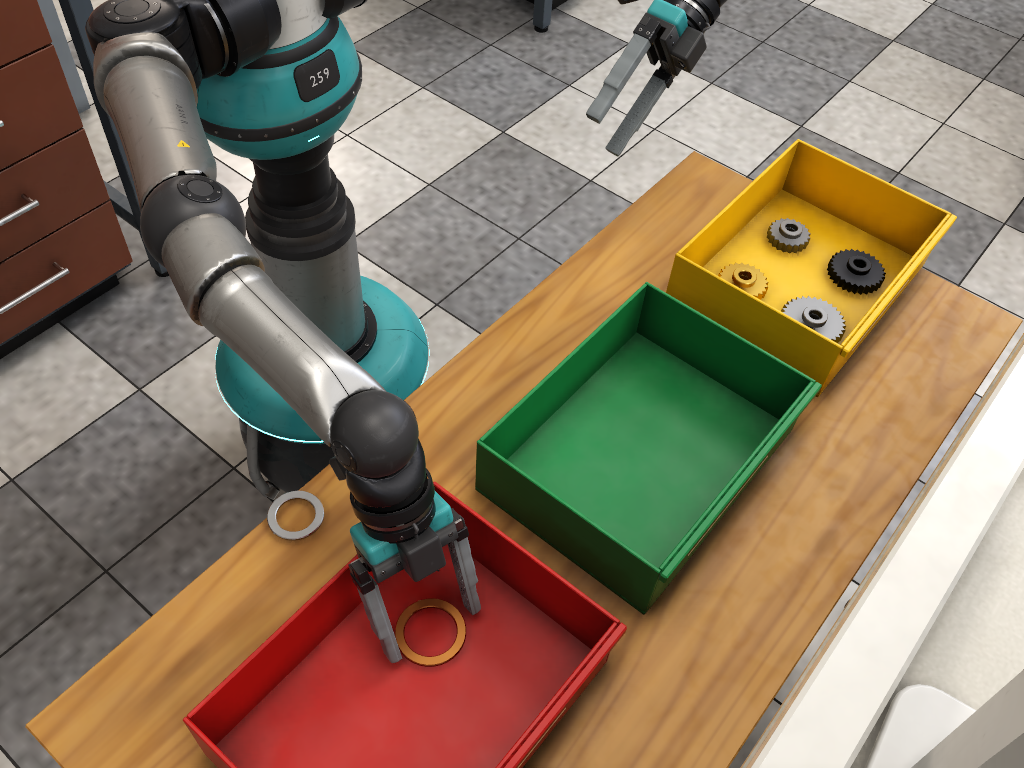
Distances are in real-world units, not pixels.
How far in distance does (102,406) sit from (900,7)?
2.736 m

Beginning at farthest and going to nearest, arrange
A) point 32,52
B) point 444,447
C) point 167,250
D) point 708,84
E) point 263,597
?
point 708,84
point 32,52
point 444,447
point 263,597
point 167,250

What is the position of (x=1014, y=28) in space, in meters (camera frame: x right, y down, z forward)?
(1.626, -1.150, 3.071)

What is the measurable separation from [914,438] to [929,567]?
0.363 meters

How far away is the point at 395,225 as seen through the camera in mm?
2354

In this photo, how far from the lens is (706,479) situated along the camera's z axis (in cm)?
102.8

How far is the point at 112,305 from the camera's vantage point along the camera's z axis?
2146 mm

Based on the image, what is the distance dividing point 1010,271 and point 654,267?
1545 millimetres

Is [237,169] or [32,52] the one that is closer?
[32,52]

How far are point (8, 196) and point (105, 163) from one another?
2.383 feet

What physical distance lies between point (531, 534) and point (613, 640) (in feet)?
0.617

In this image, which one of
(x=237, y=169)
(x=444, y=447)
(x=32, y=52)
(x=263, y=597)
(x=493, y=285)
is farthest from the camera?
(x=237, y=169)

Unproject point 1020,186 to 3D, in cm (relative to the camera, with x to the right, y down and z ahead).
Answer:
(137.6, -53.5, 256.9)

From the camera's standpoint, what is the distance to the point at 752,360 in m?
1.052

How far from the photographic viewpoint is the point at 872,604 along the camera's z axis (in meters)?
0.732

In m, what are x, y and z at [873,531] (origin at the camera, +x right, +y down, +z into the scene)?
(0.383, 0.156, 1.004)

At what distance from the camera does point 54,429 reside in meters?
1.931

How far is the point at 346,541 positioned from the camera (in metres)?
0.967

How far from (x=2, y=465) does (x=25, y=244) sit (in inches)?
17.20

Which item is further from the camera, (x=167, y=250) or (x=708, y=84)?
(x=708, y=84)

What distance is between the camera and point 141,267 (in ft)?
7.295

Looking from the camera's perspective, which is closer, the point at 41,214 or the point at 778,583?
the point at 778,583

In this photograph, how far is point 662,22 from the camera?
3.326ft
